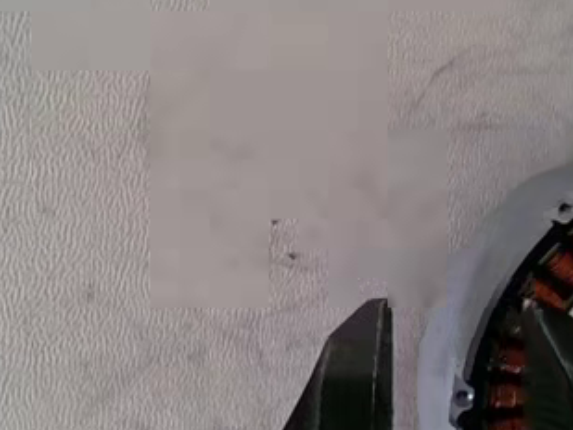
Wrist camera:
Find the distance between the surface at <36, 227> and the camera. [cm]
13.2
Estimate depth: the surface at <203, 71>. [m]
0.132
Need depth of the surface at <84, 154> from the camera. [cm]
13.2
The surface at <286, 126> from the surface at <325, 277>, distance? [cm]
2.9
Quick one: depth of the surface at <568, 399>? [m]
0.076
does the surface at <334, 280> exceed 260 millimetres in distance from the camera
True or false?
False.
